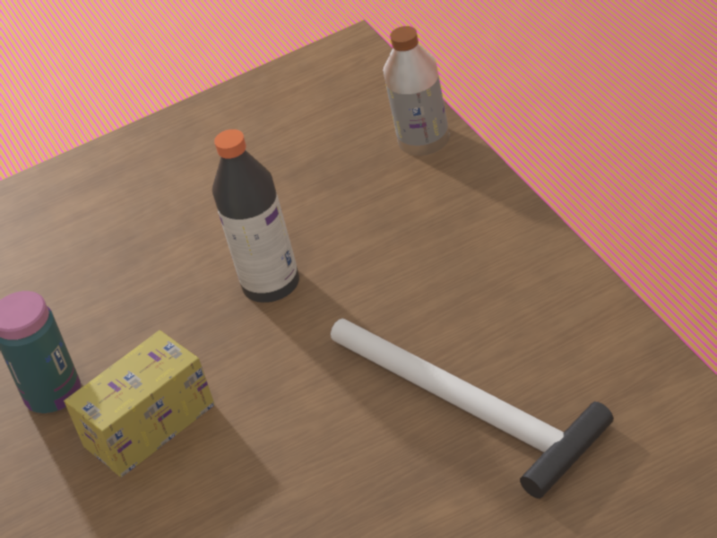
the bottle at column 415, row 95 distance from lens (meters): 1.96
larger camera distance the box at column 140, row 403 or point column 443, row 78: point column 443, row 78
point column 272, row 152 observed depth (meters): 2.07
